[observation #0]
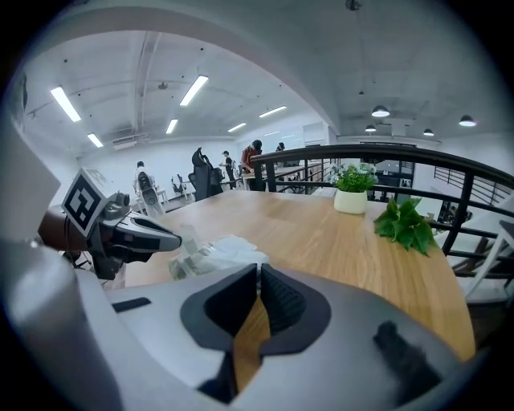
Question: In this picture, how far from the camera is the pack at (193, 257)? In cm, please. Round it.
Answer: 18

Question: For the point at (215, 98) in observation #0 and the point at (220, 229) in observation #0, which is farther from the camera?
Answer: point at (215, 98) in observation #0

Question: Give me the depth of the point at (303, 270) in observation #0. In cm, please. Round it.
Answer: 21

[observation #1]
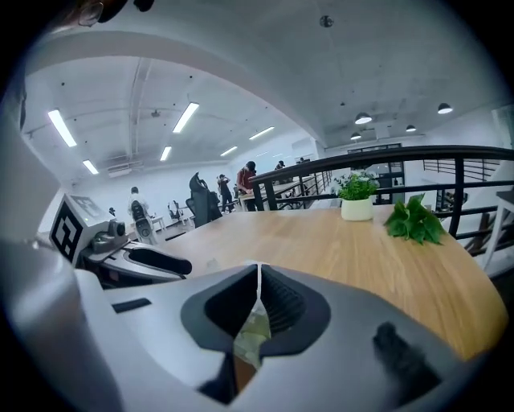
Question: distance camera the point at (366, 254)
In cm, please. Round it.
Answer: 22

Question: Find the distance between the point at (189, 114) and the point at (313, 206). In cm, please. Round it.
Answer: 343

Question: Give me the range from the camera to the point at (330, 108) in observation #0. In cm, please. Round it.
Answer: 285

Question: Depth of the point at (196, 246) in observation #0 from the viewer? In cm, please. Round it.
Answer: 19

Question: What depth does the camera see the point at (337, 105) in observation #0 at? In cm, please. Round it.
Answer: 312

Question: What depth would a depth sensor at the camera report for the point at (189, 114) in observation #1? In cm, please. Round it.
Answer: 211

